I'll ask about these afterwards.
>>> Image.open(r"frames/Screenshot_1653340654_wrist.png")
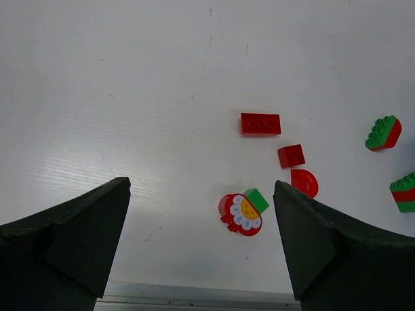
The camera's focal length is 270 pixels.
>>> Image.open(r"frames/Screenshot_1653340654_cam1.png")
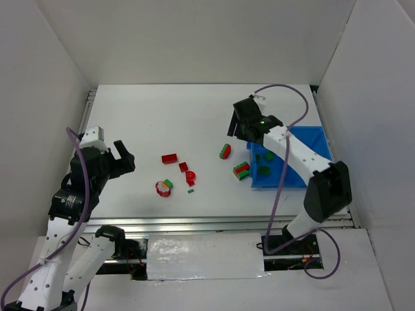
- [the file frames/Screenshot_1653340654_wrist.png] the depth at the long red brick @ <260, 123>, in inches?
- 16.1 in
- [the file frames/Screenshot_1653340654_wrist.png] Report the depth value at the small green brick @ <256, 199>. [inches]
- 14.5 in
